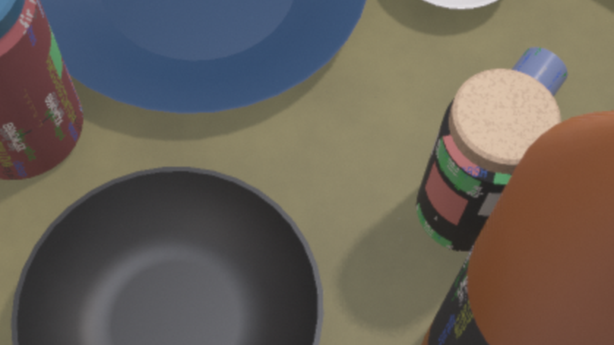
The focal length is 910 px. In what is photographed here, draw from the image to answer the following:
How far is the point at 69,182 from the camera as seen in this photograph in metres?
0.57

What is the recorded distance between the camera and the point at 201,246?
1.805 ft

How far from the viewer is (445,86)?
609mm

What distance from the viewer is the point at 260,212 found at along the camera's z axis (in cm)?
53.6

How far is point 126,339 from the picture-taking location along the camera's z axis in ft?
1.72
